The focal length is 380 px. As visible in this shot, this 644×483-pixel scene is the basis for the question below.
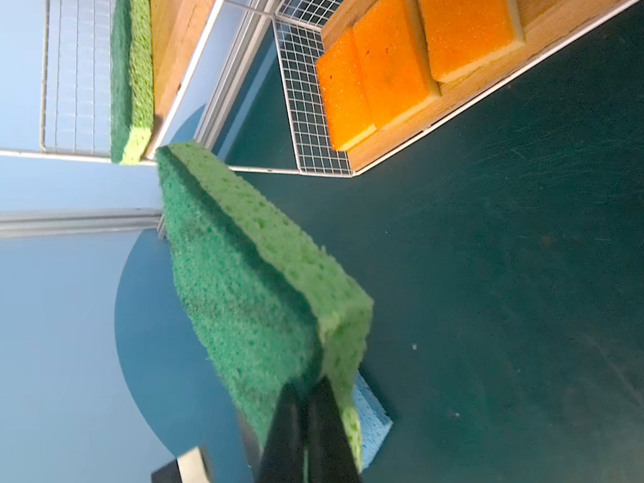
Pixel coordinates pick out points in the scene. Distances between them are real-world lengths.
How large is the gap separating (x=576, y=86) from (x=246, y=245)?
280 millimetres

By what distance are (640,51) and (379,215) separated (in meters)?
0.249

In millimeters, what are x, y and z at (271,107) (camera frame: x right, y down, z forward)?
(-85, -210, 609)

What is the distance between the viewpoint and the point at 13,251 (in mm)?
733

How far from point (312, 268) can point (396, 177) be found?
0.329 m

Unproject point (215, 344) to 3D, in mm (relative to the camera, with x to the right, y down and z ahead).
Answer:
(-39, 34, 140)

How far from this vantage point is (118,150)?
283mm

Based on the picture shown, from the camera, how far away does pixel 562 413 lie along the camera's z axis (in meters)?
0.304

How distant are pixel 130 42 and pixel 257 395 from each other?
0.265m

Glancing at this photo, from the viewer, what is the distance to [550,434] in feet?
1.027

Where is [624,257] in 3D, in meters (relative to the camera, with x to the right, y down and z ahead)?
(0.193, 0.008, 0.264)

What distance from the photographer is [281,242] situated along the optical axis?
0.107 m

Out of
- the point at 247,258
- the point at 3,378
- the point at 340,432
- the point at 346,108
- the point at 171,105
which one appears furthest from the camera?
the point at 3,378

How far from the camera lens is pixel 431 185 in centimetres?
37.5

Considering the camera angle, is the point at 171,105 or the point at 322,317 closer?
the point at 322,317

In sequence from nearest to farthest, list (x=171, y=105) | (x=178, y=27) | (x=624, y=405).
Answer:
(x=178, y=27), (x=171, y=105), (x=624, y=405)

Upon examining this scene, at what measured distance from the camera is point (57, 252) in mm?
775

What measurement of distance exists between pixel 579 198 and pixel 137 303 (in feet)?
2.643

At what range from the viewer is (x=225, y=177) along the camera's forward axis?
133mm

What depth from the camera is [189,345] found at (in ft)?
2.746

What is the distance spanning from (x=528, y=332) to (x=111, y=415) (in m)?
0.720

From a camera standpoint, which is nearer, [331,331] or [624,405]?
[331,331]

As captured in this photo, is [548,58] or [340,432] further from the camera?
[548,58]
